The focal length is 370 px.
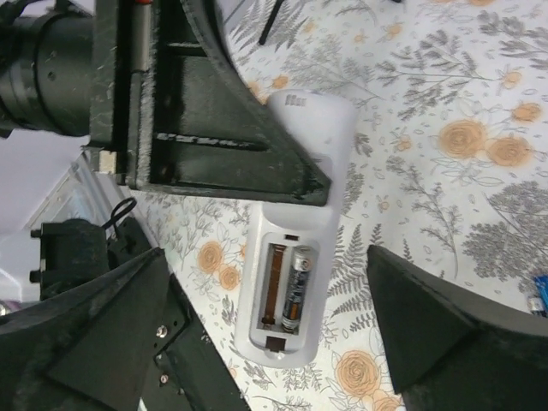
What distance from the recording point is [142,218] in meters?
0.54

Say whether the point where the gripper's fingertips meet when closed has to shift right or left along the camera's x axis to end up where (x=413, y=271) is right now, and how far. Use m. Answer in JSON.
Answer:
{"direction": "right", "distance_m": 0.044}

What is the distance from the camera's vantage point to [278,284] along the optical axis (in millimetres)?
182

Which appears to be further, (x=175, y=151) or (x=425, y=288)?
(x=175, y=151)

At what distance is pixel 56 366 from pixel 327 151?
13.3 centimetres

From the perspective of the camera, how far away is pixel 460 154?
0.35 m

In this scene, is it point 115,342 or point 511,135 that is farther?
point 511,135

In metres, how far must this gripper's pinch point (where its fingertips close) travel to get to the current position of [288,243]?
0.03

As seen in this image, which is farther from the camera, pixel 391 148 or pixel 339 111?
pixel 391 148

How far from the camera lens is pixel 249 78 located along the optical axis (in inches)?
20.10

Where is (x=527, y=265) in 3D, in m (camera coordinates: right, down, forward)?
(0.203, 0.048, 0.296)

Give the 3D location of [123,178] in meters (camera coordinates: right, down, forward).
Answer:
(-0.067, -0.012, 0.163)

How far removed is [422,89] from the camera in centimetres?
38.3

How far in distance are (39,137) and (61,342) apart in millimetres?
657

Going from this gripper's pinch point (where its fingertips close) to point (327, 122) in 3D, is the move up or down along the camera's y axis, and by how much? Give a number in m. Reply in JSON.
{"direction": "up", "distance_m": 0.058}

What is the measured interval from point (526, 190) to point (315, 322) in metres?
0.24

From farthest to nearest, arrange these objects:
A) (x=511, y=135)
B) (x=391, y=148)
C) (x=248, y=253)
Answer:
(x=391, y=148)
(x=511, y=135)
(x=248, y=253)

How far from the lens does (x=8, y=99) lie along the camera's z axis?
0.550ft

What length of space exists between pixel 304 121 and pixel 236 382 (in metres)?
0.32

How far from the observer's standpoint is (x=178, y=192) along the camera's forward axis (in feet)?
0.52

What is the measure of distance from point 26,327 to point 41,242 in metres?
0.35

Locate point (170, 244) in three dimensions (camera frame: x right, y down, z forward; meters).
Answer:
(-0.139, 0.052, 0.496)

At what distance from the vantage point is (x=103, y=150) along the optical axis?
5.82 inches

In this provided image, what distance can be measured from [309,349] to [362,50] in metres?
0.36

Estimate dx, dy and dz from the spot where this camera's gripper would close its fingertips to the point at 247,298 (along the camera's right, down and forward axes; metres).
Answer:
(-0.010, 0.027, 0.037)

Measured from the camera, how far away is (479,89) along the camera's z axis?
1.161ft

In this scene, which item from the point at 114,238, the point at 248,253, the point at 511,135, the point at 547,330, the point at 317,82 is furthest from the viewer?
the point at 114,238
